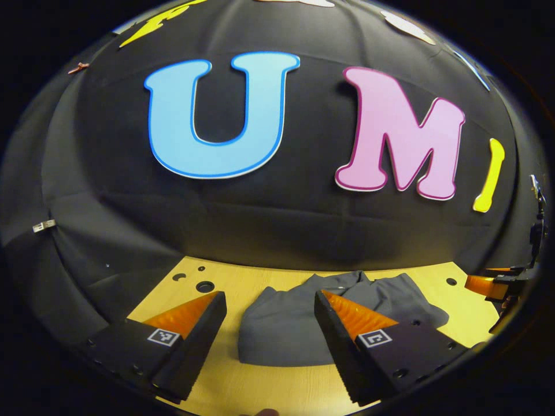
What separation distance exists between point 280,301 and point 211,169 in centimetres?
38.1

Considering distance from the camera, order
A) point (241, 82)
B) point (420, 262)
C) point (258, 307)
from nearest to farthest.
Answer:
point (241, 82) < point (258, 307) < point (420, 262)

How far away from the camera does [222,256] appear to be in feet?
1.695

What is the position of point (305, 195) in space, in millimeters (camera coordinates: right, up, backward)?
(56, 30, -368)

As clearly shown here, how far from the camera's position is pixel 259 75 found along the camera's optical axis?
0.253 meters

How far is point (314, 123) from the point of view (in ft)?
0.968

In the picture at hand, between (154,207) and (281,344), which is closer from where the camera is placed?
(281,344)

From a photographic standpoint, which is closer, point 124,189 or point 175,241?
point 124,189

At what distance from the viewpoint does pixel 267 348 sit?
0.267 meters

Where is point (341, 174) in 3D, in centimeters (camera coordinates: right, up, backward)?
(12.4, 7.3, -33.5)

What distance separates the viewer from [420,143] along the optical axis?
28.0 centimetres

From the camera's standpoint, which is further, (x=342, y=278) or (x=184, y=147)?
(x=342, y=278)

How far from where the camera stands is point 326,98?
0.883 ft

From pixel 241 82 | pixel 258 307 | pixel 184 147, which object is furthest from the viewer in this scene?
pixel 258 307

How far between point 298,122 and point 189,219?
35.8 cm

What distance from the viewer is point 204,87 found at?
0.869 feet

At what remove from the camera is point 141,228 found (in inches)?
18.49

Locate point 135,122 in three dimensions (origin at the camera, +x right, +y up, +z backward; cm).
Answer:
(-33.1, 23.3, -29.5)

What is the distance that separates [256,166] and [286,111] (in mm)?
130

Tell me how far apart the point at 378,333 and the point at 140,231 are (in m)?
0.645

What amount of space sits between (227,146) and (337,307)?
329 millimetres

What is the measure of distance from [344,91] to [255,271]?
1.819ft

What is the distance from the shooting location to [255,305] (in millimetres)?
383
